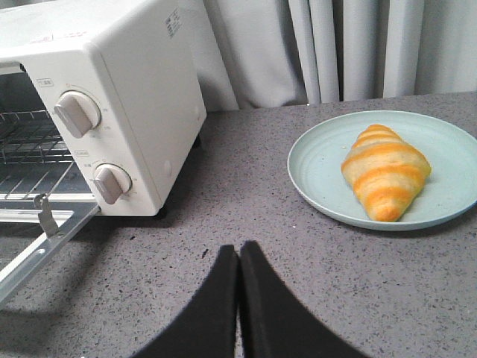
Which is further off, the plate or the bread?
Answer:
the plate
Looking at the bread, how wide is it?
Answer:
3.1 in
